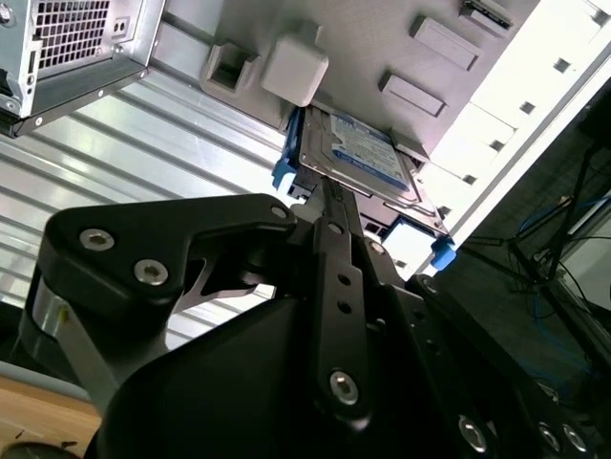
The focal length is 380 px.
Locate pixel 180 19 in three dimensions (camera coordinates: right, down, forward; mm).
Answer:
(-101, -170, 308)

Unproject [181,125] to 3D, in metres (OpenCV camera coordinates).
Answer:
(-0.116, -0.096, 0.356)

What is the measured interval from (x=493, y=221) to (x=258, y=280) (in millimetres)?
1379

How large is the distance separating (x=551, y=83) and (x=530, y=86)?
0.69 inches

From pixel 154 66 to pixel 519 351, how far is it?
1.830 m

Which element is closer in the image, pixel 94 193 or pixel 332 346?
pixel 332 346

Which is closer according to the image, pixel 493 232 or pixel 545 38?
pixel 545 38

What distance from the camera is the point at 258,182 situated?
384mm

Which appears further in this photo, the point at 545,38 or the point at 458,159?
the point at 458,159

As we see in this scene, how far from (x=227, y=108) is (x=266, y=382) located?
0.317m

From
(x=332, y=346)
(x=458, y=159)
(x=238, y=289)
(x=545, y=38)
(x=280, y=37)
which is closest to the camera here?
(x=332, y=346)

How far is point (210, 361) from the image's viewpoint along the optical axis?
65 mm

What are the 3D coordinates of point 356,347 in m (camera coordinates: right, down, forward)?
(0.010, 0.024, 0.075)

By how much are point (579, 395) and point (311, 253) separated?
228.0 centimetres

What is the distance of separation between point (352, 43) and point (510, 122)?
0.162 m

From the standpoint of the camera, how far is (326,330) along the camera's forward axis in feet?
0.246

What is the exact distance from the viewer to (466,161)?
1.191ft

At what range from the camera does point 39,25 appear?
7.49 inches

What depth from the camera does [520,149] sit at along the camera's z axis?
0.355 meters

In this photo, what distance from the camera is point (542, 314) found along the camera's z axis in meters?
1.520

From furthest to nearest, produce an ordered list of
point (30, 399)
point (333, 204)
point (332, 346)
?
point (30, 399) → point (333, 204) → point (332, 346)

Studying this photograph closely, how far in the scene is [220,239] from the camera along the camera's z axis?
9.8cm

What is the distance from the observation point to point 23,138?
0.368m
